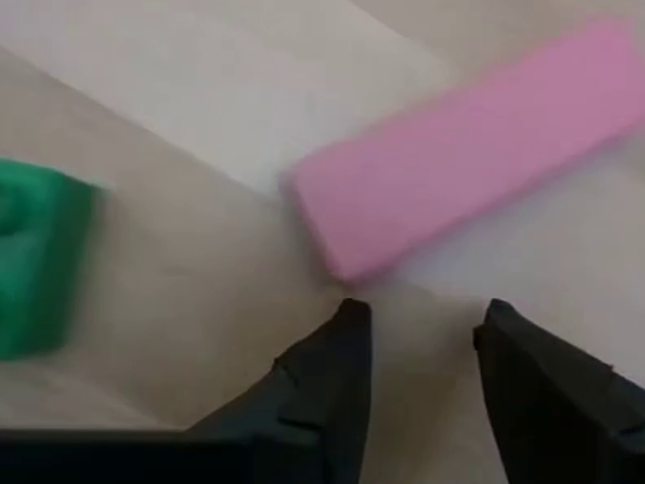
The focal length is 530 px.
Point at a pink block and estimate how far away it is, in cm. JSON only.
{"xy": [455, 155], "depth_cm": 9.9}
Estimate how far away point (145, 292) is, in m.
0.097
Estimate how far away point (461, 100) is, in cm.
10.0
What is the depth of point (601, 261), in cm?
11.3
